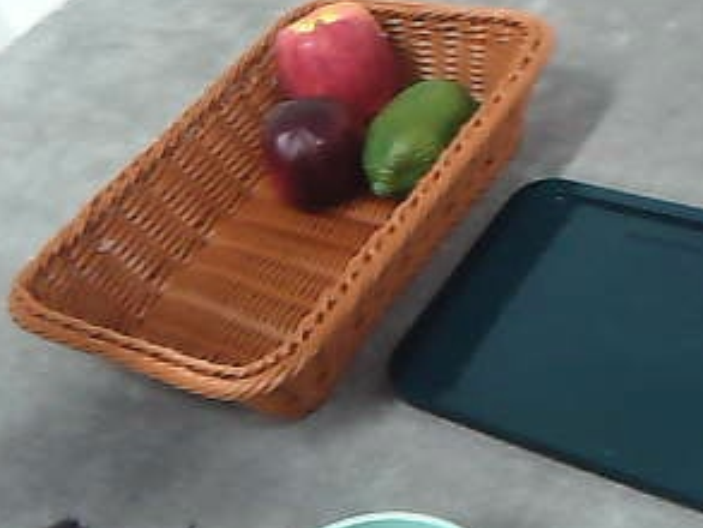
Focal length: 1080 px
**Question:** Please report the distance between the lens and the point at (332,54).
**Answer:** Roughly 62.8 cm.

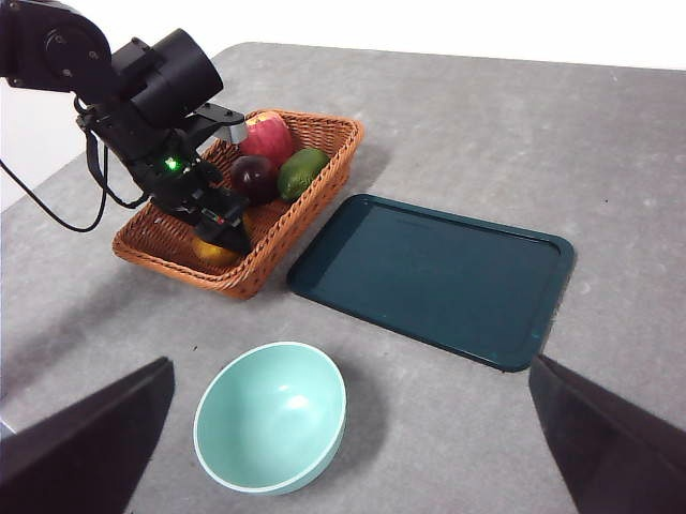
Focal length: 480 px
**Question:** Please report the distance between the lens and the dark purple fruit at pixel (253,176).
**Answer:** Roughly 57.5 cm.

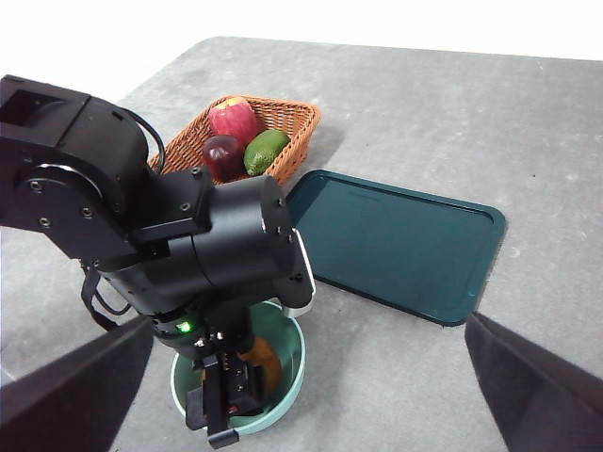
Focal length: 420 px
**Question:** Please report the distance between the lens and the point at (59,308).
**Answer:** Roughly 52.4 cm.

